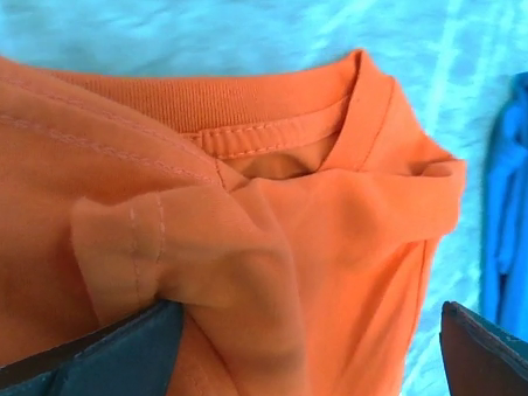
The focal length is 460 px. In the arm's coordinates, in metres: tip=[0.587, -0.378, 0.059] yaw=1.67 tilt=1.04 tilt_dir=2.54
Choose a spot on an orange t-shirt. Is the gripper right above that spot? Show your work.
Orange t-shirt: pixel (282, 205)
Where the gripper would land: (295, 306)
Error right in the picture ≈ 0.007 m, after correcting for the viewing angle (in raw pixels, the point is left of the landing spot)
Error up in the picture ≈ 0.033 m
Picture right, in the arm's axes = (cos(yaw), sin(yaw)) = (cos(1.67), sin(1.67)) = (-0.099, 0.995)
Picture up, in the arm's axes = (-sin(yaw), cos(yaw)) = (-0.995, -0.099)
Move = error right * picture right + error up * picture up = 0.007 * (-0.099, 0.995) + 0.033 * (-0.995, -0.099) = (-0.034, 0.004) m
New position = tip + move = (0.587, -0.378) + (-0.034, 0.004) = (0.553, -0.374) m
Distance to move = sqrt((-0.034)^2 + 0.004^2) = 0.034 m
Lined up (within 0.02 m)? 0.034 >= 0.02, so no
